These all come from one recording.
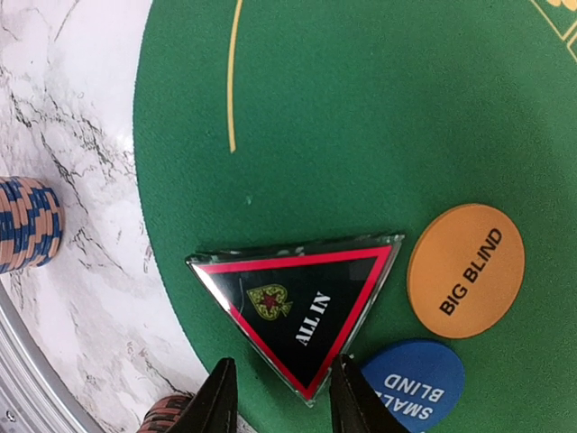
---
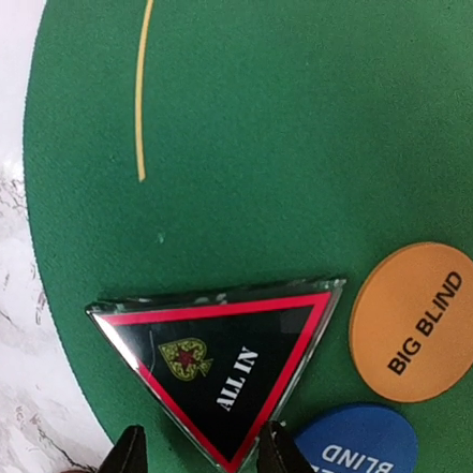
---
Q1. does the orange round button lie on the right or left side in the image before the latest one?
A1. right

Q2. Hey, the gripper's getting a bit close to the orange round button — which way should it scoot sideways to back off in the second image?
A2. left

